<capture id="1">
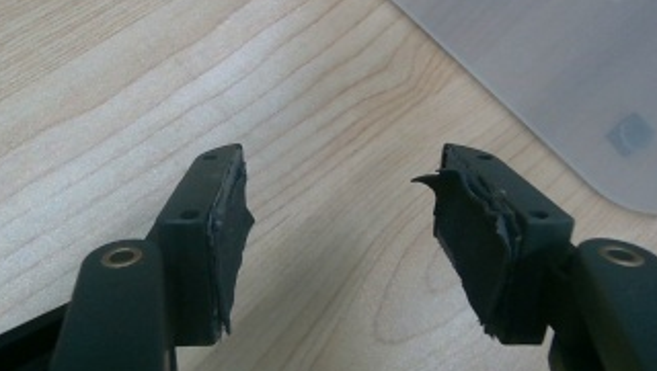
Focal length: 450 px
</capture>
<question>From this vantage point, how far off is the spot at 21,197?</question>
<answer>125 mm</answer>
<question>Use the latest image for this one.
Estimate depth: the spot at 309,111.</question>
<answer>147 mm</answer>
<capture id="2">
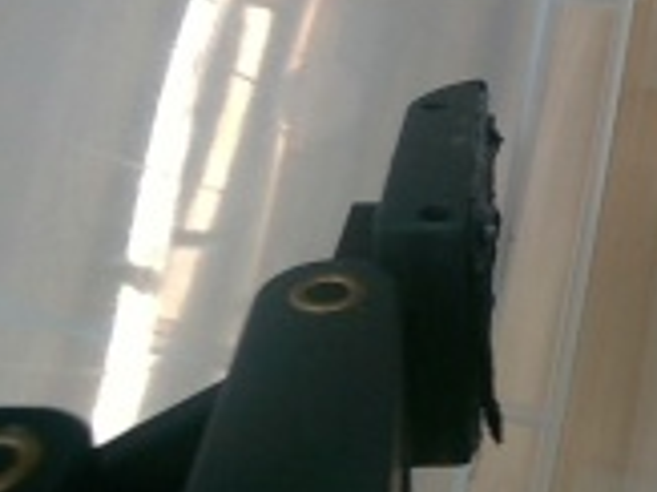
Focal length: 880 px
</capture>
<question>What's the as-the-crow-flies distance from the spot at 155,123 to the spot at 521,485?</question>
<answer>170 mm</answer>
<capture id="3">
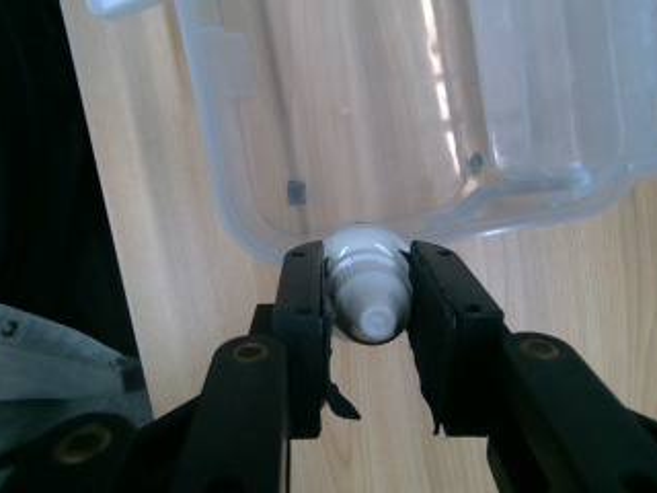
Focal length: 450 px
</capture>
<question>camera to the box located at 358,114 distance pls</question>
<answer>282 mm</answer>
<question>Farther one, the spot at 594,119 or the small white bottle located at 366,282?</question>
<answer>The spot at 594,119</answer>
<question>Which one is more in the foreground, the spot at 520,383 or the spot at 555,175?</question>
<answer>The spot at 520,383</answer>
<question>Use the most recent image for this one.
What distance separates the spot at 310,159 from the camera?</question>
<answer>282 mm</answer>
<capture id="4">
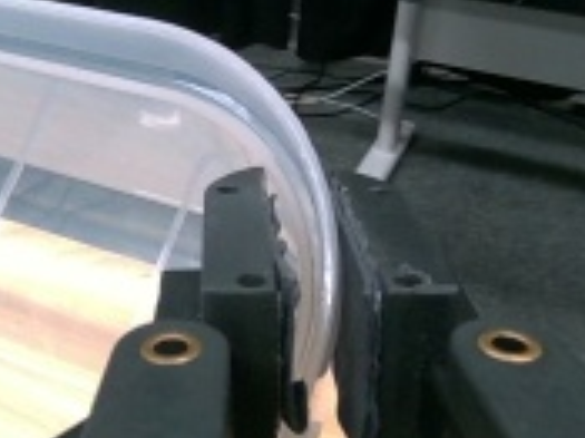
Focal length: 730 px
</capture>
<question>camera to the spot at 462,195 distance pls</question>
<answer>1579 mm</answer>
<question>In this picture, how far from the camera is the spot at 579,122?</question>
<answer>1850 mm</answer>
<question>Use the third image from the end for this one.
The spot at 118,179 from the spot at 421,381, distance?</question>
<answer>244 mm</answer>
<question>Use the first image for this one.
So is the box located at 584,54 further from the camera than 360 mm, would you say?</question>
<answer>No</answer>
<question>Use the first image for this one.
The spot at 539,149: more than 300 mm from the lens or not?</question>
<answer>No</answer>
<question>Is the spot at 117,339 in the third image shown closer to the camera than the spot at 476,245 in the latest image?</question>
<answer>Yes</answer>
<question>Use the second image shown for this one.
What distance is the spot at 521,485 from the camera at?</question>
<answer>263 mm</answer>
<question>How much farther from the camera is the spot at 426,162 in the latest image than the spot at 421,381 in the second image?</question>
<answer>1593 mm</answer>
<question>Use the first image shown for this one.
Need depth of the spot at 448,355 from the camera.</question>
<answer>128 mm</answer>
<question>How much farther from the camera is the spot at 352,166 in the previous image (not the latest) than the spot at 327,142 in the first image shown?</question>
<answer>140 mm</answer>
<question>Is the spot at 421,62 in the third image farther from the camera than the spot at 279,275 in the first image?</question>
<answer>Yes</answer>
